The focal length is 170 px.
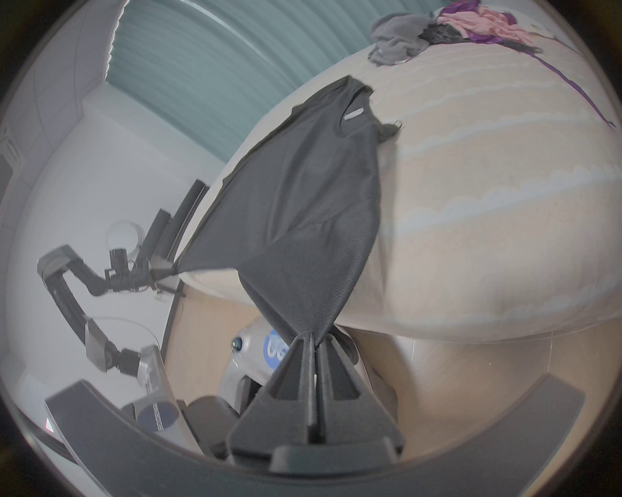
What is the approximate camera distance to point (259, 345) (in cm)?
35.5

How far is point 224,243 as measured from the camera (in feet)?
0.94

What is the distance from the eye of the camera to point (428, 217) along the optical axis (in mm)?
97

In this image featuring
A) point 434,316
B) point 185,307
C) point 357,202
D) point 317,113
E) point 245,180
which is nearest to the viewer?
point 434,316

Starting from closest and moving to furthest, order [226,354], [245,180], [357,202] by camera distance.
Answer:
1. [357,202]
2. [245,180]
3. [226,354]

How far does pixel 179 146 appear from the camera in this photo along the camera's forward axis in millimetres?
1748

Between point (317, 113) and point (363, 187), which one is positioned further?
point (317, 113)

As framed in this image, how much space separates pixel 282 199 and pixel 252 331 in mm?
350

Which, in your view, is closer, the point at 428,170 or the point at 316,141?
the point at 428,170

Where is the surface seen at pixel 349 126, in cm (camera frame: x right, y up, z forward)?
(5.4, 17.1, 20.0)

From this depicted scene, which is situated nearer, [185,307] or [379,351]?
[379,351]

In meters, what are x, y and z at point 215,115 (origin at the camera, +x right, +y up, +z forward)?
(-1.211, 1.691, 1.616)

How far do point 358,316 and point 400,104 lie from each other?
10.17 inches

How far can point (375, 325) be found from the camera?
0.415 feet

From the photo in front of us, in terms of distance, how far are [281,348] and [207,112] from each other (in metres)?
2.63

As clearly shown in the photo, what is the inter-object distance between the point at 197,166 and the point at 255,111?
1194mm

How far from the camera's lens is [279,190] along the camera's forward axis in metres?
0.22

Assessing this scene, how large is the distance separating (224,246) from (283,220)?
15.6 cm

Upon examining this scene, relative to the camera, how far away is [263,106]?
1.46 m

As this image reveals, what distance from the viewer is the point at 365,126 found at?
15.9cm

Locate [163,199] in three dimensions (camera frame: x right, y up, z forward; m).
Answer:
(-1.946, 0.640, 1.719)

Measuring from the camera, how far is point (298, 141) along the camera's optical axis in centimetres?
25.8

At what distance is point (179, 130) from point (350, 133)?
2.91 meters
